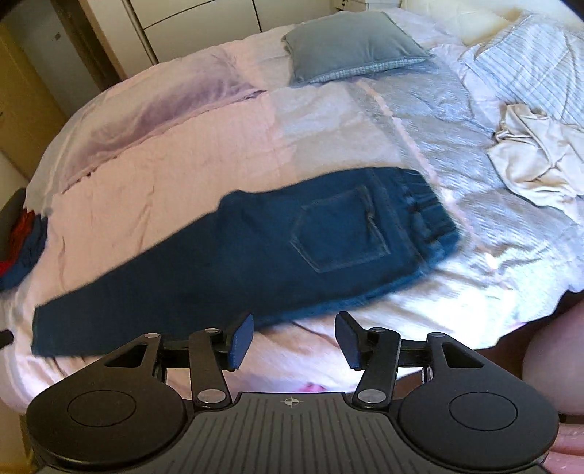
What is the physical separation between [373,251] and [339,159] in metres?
0.229

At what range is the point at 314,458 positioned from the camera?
40mm

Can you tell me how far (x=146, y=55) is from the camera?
4.784ft

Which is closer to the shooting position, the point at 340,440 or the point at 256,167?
the point at 340,440

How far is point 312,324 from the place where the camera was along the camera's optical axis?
37.8cm

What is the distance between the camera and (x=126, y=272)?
1.479 ft

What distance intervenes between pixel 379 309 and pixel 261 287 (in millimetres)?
176

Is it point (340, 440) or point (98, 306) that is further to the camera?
point (98, 306)

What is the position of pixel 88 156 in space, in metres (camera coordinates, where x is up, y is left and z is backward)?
(0.335, 0.708, -0.701)

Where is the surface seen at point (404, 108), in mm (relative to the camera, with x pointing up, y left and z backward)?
(369, -284, -581)

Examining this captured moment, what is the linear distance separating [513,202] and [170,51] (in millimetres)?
2304

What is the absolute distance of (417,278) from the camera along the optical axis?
371 mm

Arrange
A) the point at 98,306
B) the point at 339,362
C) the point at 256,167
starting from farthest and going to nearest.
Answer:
the point at 256,167
the point at 98,306
the point at 339,362

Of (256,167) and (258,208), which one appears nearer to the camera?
(258,208)

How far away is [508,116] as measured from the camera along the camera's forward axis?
1.561ft

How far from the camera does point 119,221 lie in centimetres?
57.0

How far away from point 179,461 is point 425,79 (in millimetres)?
893

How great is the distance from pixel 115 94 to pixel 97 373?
1.396m

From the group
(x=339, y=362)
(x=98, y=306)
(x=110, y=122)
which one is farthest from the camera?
(x=110, y=122)

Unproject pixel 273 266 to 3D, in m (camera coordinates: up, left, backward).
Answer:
(-0.021, 0.030, -0.418)

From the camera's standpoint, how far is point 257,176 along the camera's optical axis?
0.552m

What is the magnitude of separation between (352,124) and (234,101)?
1.239 feet

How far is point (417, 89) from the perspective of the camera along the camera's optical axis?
23.80 inches
